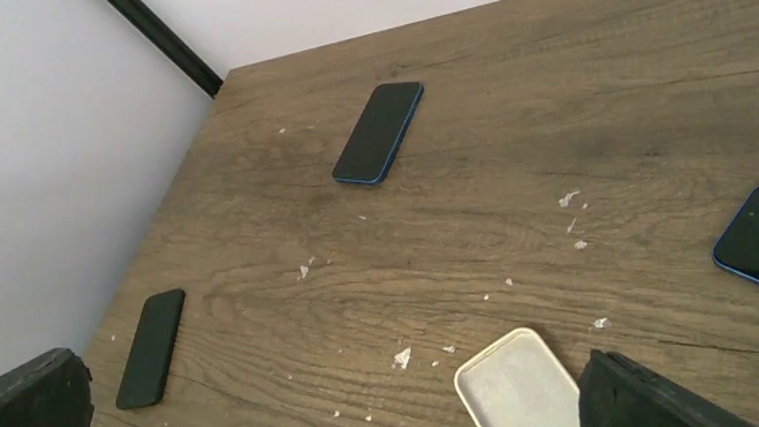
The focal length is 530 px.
Could the gripper sweep through the whole right half of the photo and hit the part of the phone case at (518, 392)?
Answer: yes
With x increasing rightward, is the step dx from the image centre to the phone case at (518, 392) positive?
Answer: yes
